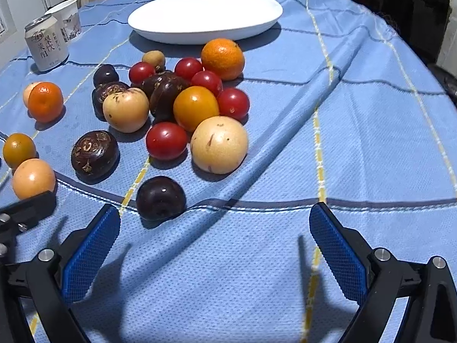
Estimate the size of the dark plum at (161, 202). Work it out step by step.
True span ~ 2.9 cm
Opposite edges: (152, 177), (167, 220)
Span in the image = sqrt((167 - 152)**2 + (220 - 177)**2) = 46 px
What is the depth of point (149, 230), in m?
0.142
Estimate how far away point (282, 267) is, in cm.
12.2
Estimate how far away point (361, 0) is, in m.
2.071
